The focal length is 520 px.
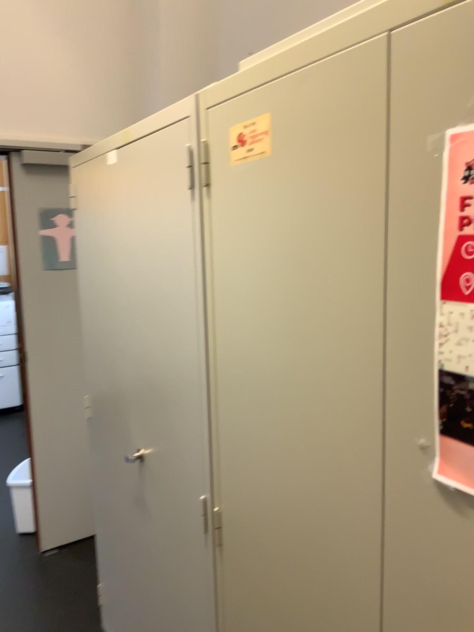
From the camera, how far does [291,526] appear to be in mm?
943

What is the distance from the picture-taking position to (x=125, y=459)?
5.53 feet

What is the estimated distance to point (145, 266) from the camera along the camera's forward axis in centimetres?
139

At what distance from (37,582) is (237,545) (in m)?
1.81

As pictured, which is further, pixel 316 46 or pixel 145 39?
pixel 145 39

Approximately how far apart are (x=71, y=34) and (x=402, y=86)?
236 centimetres

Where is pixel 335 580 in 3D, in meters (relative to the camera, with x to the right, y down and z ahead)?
(0.16, 0.44, 0.85)

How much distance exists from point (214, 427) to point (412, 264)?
643 mm

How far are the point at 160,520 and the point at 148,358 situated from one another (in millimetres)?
466

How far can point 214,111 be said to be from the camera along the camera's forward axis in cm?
101

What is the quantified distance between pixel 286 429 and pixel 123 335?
2.66 feet

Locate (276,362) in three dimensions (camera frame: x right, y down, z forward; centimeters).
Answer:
(7, 10, 93)

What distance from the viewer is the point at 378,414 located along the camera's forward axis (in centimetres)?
74

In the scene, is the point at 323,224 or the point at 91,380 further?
the point at 91,380

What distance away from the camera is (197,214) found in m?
1.11

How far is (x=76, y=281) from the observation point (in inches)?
82.8

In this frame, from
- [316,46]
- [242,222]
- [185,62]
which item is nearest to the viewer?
[316,46]

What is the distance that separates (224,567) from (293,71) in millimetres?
1027

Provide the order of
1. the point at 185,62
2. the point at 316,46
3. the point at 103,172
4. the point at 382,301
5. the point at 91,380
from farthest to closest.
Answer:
1. the point at 185,62
2. the point at 91,380
3. the point at 103,172
4. the point at 316,46
5. the point at 382,301

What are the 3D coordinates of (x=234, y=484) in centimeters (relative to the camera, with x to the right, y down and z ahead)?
(0, 37, 110)

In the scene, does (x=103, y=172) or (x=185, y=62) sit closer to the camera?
(x=103, y=172)

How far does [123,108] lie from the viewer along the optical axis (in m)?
2.70

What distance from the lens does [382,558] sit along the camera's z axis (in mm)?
756
